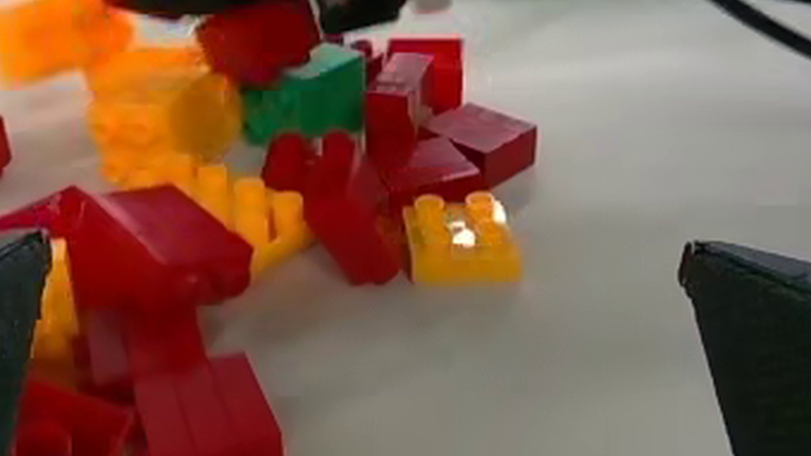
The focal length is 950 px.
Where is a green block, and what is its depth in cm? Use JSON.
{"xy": [318, 96], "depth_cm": 34.1}
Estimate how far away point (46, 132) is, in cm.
39.8
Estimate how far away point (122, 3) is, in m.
0.343
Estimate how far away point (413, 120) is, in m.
0.333
